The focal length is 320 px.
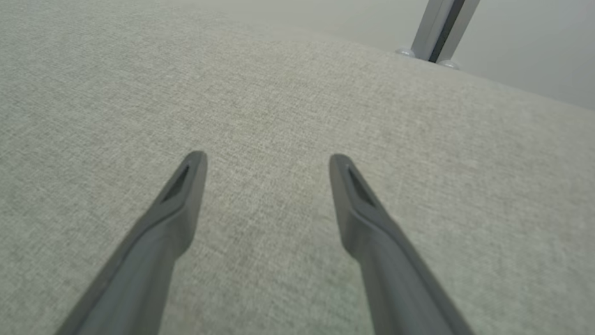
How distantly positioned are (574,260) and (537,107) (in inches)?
5.43

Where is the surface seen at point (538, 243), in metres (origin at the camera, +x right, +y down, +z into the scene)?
(0.097, 0.031, 0.132)

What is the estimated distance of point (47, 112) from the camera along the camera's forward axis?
14.9 centimetres

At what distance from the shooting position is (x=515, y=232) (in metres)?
0.134

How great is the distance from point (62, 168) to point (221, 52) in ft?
0.428

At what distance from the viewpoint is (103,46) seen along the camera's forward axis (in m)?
0.204

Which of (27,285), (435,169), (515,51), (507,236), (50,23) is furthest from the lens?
(515,51)

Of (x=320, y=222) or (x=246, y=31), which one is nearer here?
(x=320, y=222)

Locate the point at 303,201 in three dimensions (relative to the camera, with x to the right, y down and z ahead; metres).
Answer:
(0.002, 0.014, 0.131)

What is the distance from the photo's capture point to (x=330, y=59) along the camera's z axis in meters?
0.230

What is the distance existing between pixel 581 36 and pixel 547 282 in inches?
18.47

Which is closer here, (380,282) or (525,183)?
(380,282)

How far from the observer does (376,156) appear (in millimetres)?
156

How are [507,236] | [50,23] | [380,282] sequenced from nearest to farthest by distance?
1. [380,282]
2. [507,236]
3. [50,23]

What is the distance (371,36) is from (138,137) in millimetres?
485

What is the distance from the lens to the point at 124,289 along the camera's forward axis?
0.060 metres

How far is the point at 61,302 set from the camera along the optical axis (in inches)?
3.69

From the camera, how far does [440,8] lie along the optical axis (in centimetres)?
46.8

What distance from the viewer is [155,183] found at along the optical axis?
12.8 centimetres

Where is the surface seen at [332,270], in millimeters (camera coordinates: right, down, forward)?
(12, 36, 113)

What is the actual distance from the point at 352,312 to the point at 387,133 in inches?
3.83

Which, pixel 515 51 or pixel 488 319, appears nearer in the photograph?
pixel 488 319

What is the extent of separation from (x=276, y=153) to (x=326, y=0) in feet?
1.543
